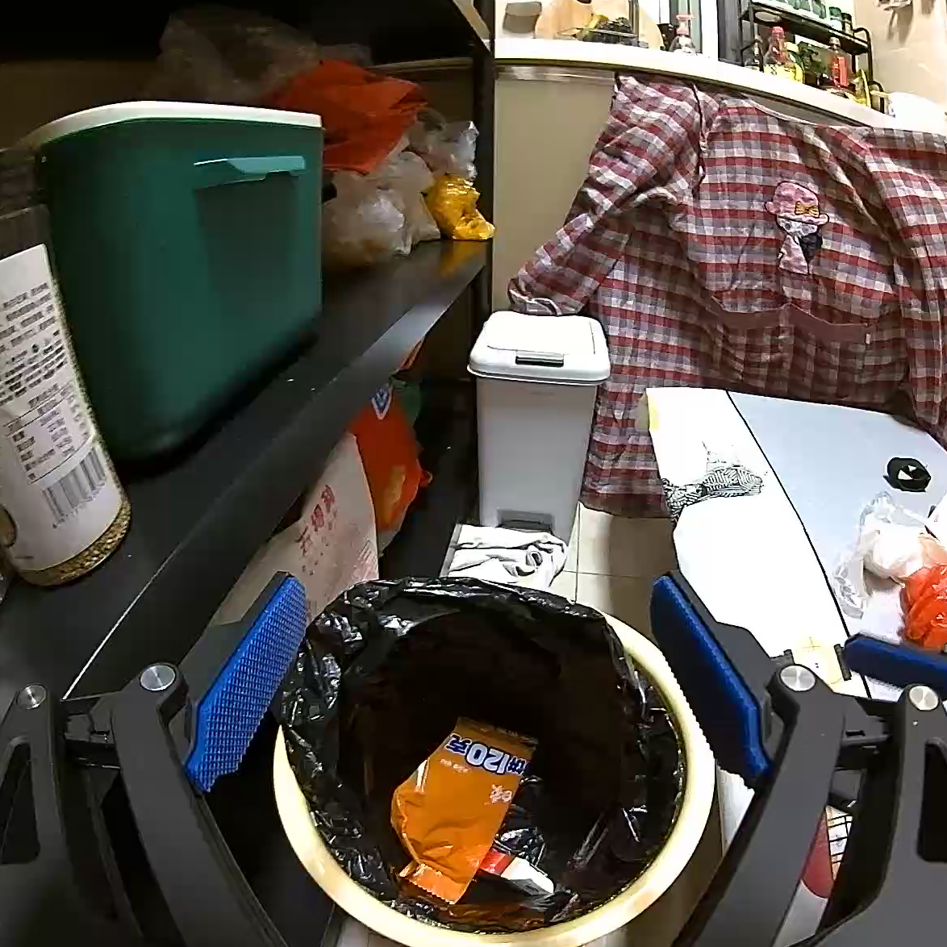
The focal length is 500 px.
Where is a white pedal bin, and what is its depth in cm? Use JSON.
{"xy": [536, 409], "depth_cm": 69.0}
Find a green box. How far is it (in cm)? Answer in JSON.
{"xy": [188, 272], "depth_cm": 18.4}
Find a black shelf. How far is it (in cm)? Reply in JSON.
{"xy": [286, 400], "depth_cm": 26.4}
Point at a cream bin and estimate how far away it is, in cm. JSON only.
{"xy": [697, 787], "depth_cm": 23.0}
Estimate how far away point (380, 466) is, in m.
0.571
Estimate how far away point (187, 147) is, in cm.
15.6
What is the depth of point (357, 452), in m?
0.499
